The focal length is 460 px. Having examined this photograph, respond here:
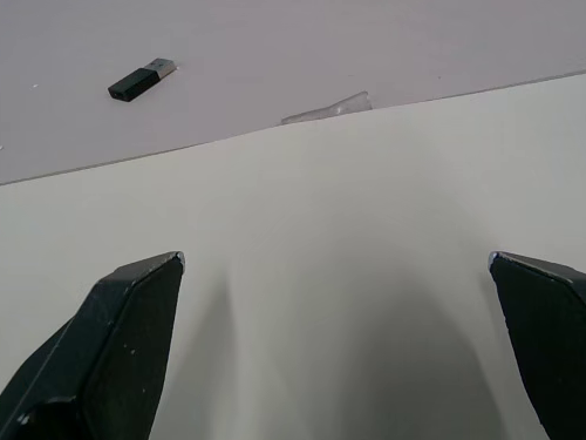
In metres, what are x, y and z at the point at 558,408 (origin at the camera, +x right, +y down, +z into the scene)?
(0.044, 0.032, 0.074)

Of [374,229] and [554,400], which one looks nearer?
[554,400]

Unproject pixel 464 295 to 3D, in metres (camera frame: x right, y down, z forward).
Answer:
(0.042, 0.019, 0.113)

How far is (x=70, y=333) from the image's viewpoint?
65mm

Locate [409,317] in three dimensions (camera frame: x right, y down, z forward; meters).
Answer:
(0.028, 0.024, 0.111)

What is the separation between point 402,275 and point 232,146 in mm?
78

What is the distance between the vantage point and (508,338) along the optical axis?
0.103 metres

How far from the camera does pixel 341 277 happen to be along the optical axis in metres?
0.122

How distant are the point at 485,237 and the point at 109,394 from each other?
0.330 ft

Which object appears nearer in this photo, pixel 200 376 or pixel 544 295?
pixel 544 295

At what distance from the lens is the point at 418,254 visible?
124 millimetres

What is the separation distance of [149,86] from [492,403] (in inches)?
7.29

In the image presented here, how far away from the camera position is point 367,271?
0.401 ft

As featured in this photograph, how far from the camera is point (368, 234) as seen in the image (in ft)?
0.428

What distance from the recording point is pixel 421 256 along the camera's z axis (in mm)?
123

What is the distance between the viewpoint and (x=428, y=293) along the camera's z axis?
115 mm

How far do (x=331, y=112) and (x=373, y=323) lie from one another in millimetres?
97

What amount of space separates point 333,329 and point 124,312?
2.25 inches

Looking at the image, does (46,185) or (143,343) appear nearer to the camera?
(143,343)

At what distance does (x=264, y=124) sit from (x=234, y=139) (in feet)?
0.068

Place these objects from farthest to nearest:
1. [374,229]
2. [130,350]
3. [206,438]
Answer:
[374,229] > [206,438] > [130,350]

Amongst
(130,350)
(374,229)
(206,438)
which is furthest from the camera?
(374,229)

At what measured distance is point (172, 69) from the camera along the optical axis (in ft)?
0.713
